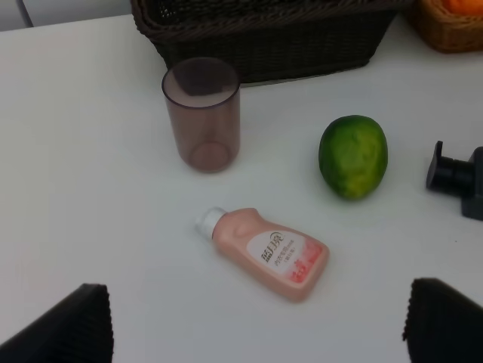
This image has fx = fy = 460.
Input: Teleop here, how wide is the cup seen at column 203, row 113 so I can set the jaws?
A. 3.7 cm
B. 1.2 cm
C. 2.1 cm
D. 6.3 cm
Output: D
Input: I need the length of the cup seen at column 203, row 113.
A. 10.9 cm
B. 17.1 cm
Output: A
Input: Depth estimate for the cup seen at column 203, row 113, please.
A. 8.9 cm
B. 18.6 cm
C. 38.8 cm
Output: C
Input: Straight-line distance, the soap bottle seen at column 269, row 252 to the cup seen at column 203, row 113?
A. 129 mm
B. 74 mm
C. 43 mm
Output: A
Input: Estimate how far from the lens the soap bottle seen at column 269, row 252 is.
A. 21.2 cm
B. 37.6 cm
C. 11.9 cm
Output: B
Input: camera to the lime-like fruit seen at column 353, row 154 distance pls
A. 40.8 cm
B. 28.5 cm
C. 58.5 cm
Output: A
